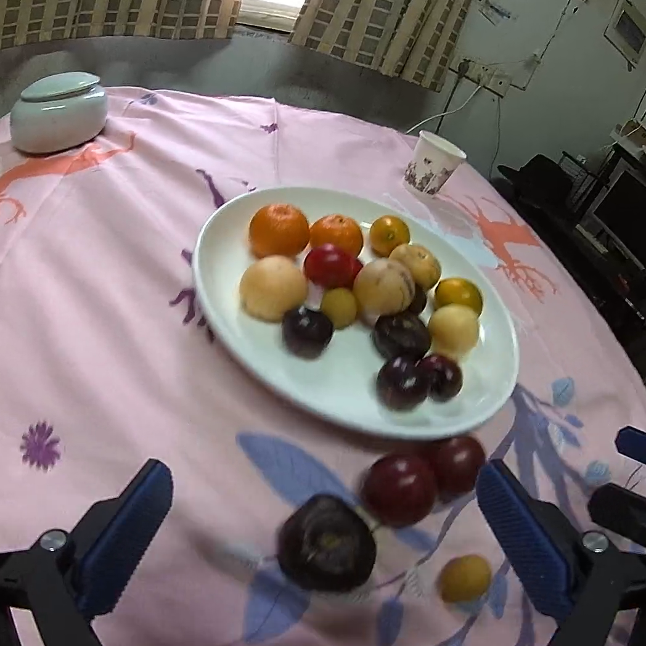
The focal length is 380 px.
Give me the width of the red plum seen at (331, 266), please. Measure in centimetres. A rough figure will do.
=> approximately 3 cm
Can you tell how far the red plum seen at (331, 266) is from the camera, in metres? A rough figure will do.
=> approximately 0.25 m
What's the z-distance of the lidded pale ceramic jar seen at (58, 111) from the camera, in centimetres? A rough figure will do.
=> approximately 29 cm
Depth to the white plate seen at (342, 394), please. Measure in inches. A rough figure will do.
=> approximately 9 in
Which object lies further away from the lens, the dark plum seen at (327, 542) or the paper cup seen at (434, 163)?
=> the paper cup
